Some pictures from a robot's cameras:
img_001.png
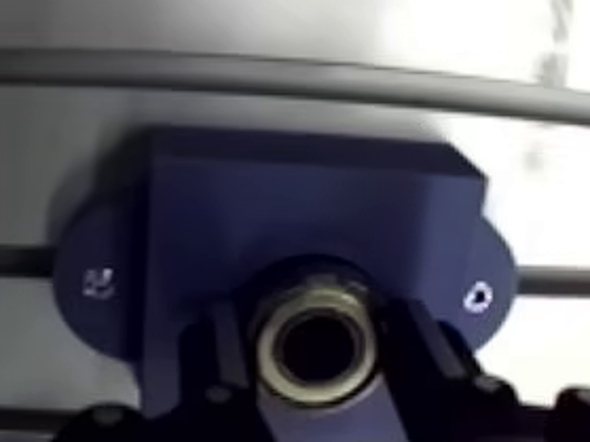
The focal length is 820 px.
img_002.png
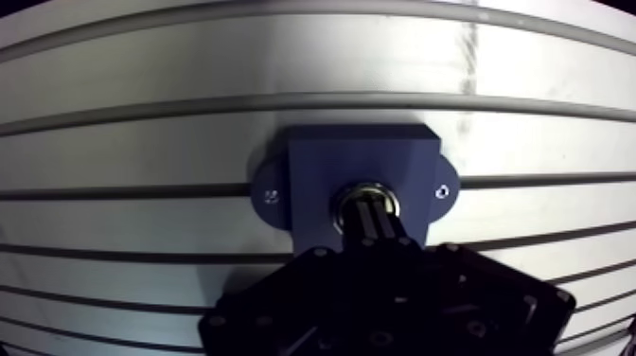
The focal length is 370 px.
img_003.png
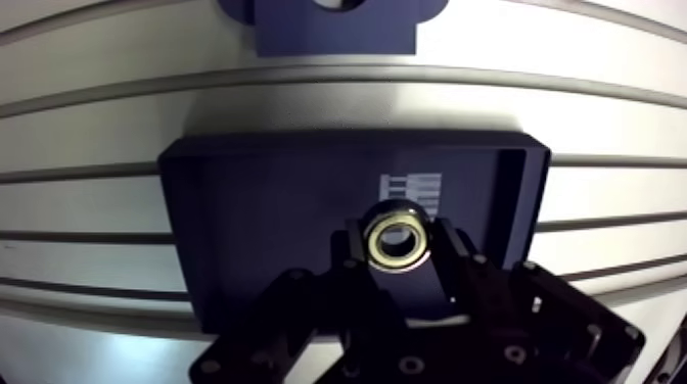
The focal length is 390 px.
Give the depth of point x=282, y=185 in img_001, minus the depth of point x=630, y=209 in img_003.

-0.068 m.

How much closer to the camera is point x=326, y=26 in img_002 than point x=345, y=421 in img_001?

0.031 m.

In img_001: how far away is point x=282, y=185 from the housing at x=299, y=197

0.005 m.

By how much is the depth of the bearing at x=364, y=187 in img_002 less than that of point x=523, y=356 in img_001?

0.055 m.

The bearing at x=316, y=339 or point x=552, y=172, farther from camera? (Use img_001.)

Point x=552, y=172.

